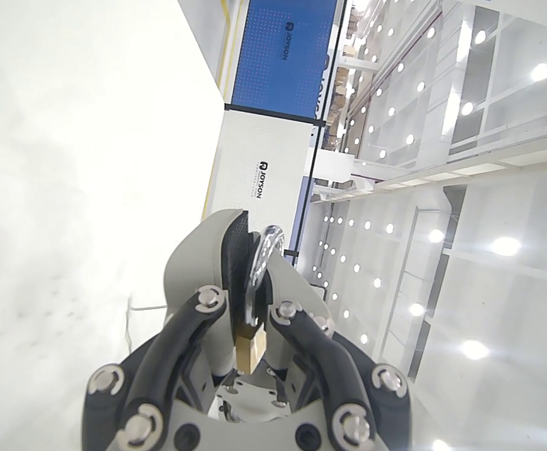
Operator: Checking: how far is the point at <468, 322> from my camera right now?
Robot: 13.4 feet.
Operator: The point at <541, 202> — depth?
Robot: 11.8 feet.
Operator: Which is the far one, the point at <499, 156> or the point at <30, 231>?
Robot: The point at <499, 156>.
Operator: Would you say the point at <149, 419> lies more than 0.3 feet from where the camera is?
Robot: Nope.
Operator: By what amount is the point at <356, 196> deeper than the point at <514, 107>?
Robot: 11.2 feet.
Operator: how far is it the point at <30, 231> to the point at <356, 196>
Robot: 24.6 feet.
